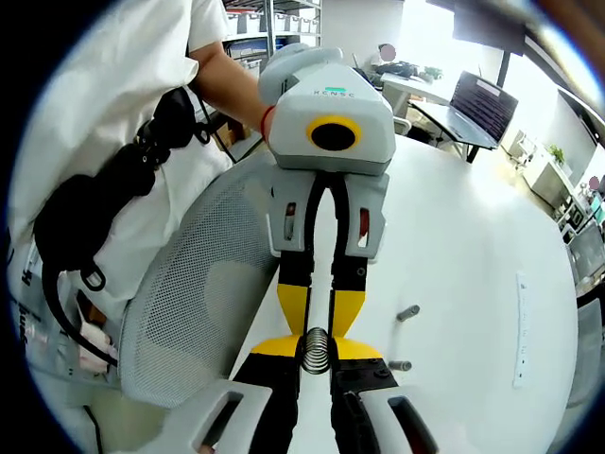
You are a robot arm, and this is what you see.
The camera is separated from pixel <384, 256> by 351 millimeters.
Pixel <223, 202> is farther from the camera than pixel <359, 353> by 201 millimeters.
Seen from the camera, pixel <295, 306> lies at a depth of 125 millimeters.
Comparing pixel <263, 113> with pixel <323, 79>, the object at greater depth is pixel <263, 113>.
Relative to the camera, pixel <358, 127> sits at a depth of 84 millimeters.
